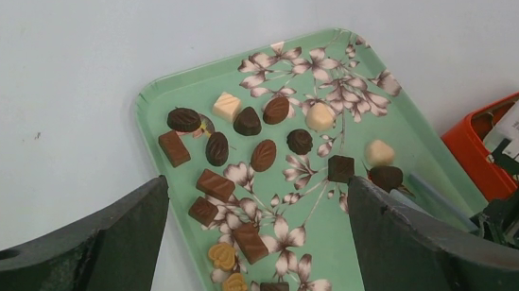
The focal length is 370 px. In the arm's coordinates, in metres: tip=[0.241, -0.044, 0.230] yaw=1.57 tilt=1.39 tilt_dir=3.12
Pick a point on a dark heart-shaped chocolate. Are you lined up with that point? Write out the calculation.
Dark heart-shaped chocolate: pixel (246, 124)
Going straight down, the gripper lands at: (231, 273)
Gap right in the image ≈ 0.010 m
Gap up in the image ≈ 0.155 m
Image right, in the arm's axes = (cos(yaw), sin(yaw)) = (cos(1.57), sin(1.57)) = (0.001, 1.000)
Image up, in the arm's axes = (-sin(yaw), cos(yaw)) = (-1.000, 0.001)
Move = gap right · image right + gap up · image up = 0.010 · (0.001, 1.000) + 0.155 · (-1.000, 0.001) = (-0.155, 0.010) m
Target = tip + move = (0.241, -0.044) + (-0.155, 0.010) = (0.086, -0.034) m
Length of the move = √((-0.155)² + 0.010²) = 0.155 m
Lined up (within 0.02 m)? 0.155 ≥ 0.02, so no
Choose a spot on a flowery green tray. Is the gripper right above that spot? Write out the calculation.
Flowery green tray: pixel (330, 67)
Going straight down, the gripper lands at: (231, 273)
Gap right in the image ≈ 0.118 m
Gap up in the image ≈ 0.256 m
Image right, in the arm's axes = (cos(yaw), sin(yaw)) = (cos(1.57), sin(1.57)) = (0.001, 1.000)
Image up, in the arm's axes = (-sin(yaw), cos(yaw)) = (-1.000, 0.001)
Move = gap right · image right + gap up · image up = 0.118 · (0.001, 1.000) + 0.256 · (-1.000, 0.001) = (-0.256, 0.118) m
Target = tip + move = (0.241, -0.044) + (-0.256, 0.118) = (-0.015, 0.074) m
Length of the move = √((-0.256)² + 0.118²) = 0.282 m
Lined up (within 0.02 m)? 0.282 ≥ 0.02, so no
